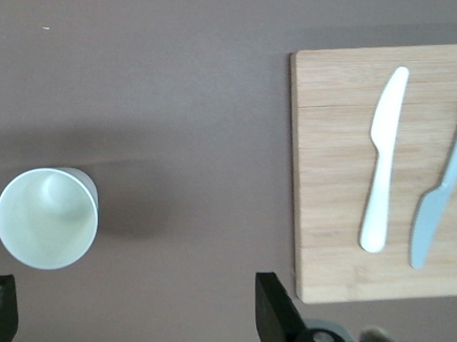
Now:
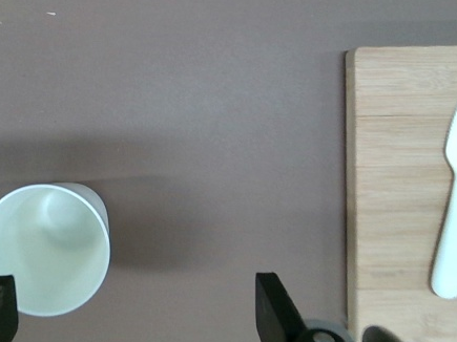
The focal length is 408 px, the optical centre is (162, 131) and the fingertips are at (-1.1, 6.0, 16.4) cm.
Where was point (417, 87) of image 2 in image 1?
[348, 82]
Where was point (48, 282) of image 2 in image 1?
[49, 245]
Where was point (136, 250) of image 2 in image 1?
[120, 220]
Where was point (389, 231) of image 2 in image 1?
[326, 200]
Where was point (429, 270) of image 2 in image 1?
[358, 230]
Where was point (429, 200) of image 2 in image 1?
[358, 174]
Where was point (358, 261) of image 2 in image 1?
[302, 225]
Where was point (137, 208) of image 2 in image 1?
[121, 186]
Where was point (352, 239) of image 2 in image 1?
[297, 207]
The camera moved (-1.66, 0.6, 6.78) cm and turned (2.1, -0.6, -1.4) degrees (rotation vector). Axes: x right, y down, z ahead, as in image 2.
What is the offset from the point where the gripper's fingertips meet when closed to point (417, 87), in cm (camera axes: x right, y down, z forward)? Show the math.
Match in image 1: (348, 82)
Lens distortion: small
Without the rotation = (348, 82) rotated by (-2.1, 0.6, 1.4) degrees = (353, 102)
Parallax in x = 353 - 417 = -64 px
Pixels from centre = 353 - 162 = 191 px
Depth = (focal length * move right - pixels from centre * move ahead) / parallax = (408 * (-1.66) - 191 * 6.78) / (-64) = (-677.28 - 1294.98) / (-64) = -1972.26 / (-64) = 30.8 cm
Right of the camera ≈ 19.5 cm
Down from the camera ≈ -3.4 cm
Offset = (right, down, depth) - fingertips = (19.5, -3.4, 30.8) - (-1.1, 6.0, 16.4) = (20.6, -9.4, 14.4) cm
Between the fingers? no
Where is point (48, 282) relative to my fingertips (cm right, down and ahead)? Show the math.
Match in image 1: (49, 245)
Lens distortion: small
Without the rotation = (49, 245) rotated by (-2.1, 0.6, 1.4) degrees = (49, 258)
Parallax in y = 258 - 282 = -24 px
Pixels from centre = 258 - 131 = 127 px
Depth = (focal length * move down - pixels from centre * move ahead) / parallax = (408 * 0.6 - 127 * 6.78) / (-24) = (244.8 - 861.06) / (-24) = -616.26 / (-24) = 25.7 cm
Right of the camera = (x - centre x) * depth / focal length = (48 - 162) * 25.7 / 408 = -7.2 cm
Down from the camera = (y - centre y) * depth / focal length = (282 - 131) * 25.7 / 408 = 9.5 cm
Offset = (right, down, depth) - fingertips = (-7.2, 9.5, 25.7) - (-1.1, 6.0, 16.4) = (-6.1, 3.5, 9.3) cm
Between the fingers? no
